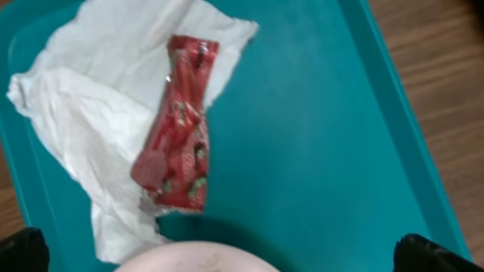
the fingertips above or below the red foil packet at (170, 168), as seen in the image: Below
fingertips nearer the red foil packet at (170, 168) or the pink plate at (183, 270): The red foil packet
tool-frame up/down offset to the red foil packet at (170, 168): Down by 6.0 cm
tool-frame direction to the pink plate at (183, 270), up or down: Down
